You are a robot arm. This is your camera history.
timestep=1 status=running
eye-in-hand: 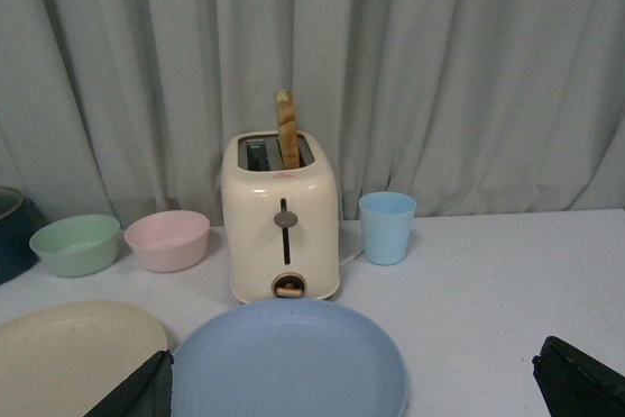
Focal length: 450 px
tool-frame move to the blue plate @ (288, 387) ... left by 20 mm, down by 258 mm, forward by 232 mm
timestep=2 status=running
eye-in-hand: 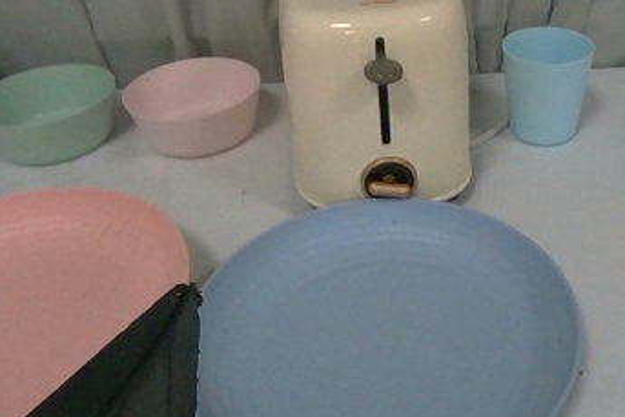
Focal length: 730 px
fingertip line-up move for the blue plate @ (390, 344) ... left by 19 mm, down by 259 mm
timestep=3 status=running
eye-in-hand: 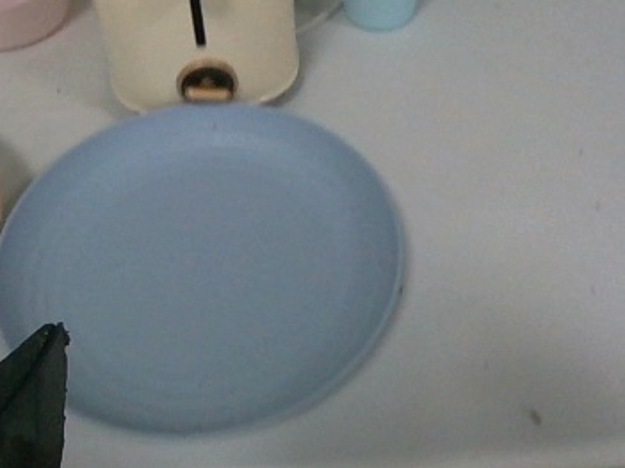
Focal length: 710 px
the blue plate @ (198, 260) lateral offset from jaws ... left by 50 mm
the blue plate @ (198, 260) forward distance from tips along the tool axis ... 255 mm
